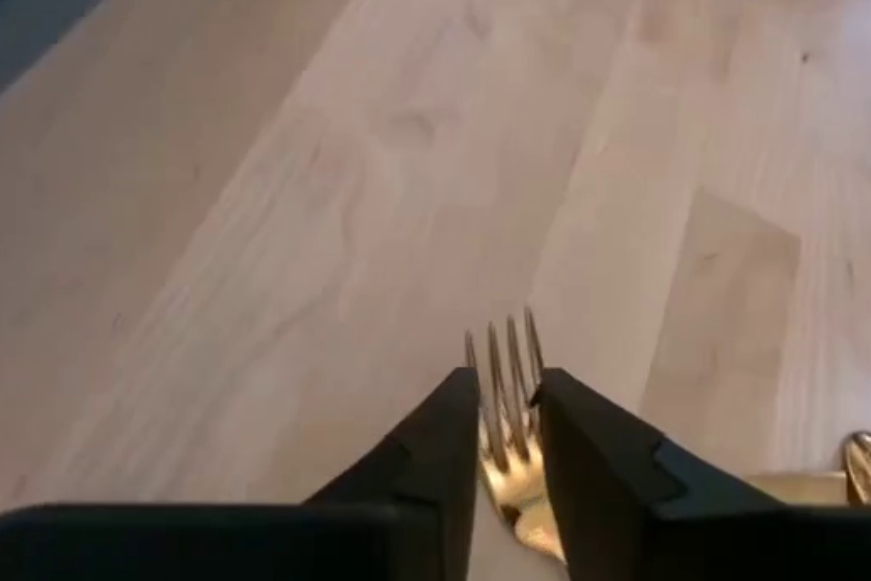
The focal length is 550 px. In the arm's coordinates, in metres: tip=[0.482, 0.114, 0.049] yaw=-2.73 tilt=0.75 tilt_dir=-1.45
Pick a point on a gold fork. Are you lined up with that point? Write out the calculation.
Gold fork: at (504, 411)
Where the gripper would land if lowered vertically: (458, 425)
Error right in the image ≈ 0.013 m
Error up in the image ≈ 0.004 m
Image right, in the arm's axes = (cos(yaw), sin(yaw)) = (cos(-2.73), sin(-2.73)) = (-0.916, -0.400)
Image up, in the arm's axes = (-sin(yaw), cos(yaw)) = (0.400, -0.916)
Move = error right × image right + error up × image up = 0.013 × (-0.916, -0.400) + 0.004 × (0.400, -0.916) = (-0.010, -0.009) m
Goal = tip + move = (0.482, 0.114) + (-0.010, -0.009) = (0.472, 0.105) m
Distance to move = √((-0.010)² + (-0.009)²) = 0.013 m
Lined up (within 0.02 m)? 0.013 < 0.02, so yes
